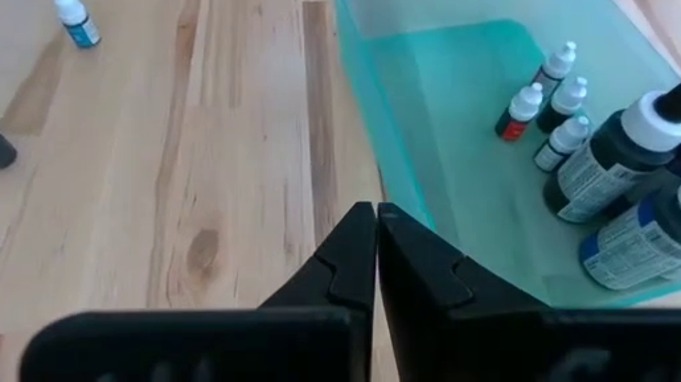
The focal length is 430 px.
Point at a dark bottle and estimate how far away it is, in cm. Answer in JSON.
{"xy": [638, 138], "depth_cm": 20.5}
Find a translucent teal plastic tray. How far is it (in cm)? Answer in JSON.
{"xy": [455, 19], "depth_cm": 36.3}
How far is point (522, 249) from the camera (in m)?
0.262
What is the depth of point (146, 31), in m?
0.344
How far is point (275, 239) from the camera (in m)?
0.257
